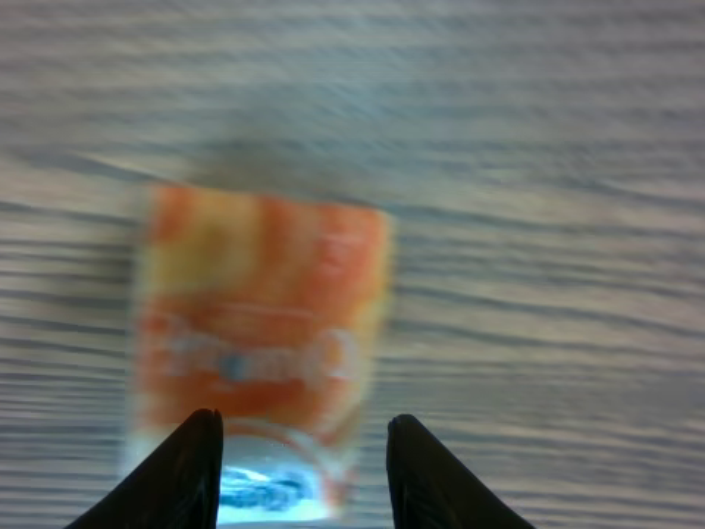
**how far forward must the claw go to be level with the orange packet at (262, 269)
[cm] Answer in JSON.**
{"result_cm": 3.3}

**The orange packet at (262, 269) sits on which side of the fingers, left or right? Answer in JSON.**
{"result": "left"}

